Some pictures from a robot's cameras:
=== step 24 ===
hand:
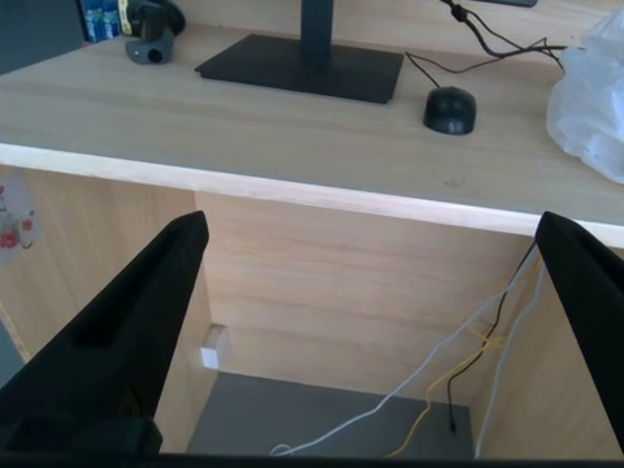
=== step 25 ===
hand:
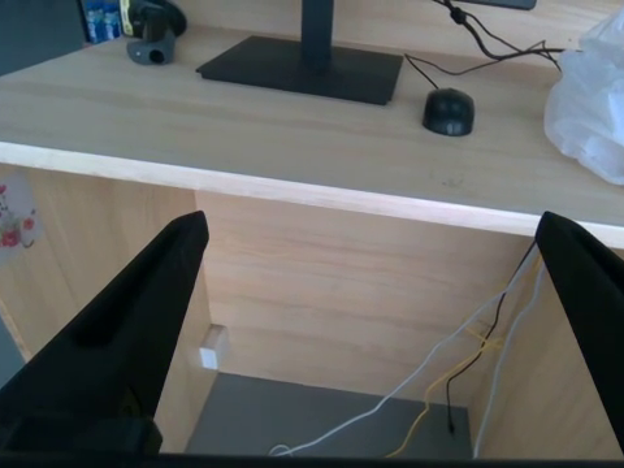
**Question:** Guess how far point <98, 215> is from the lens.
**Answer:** Around 59.8 centimeters

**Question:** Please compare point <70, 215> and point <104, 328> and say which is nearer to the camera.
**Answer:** Point <104, 328>

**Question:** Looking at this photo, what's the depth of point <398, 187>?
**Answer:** Around 31.1 centimeters

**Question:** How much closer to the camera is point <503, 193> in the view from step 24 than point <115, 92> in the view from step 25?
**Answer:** 12.4 centimeters

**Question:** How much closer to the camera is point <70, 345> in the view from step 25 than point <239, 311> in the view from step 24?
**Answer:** 98.4 centimeters

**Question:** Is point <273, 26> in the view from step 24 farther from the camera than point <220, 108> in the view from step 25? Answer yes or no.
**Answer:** Yes

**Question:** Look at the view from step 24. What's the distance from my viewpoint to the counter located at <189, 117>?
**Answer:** Around 39.0 centimeters

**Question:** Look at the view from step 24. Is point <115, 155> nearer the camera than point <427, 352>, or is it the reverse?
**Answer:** Point <115, 155>

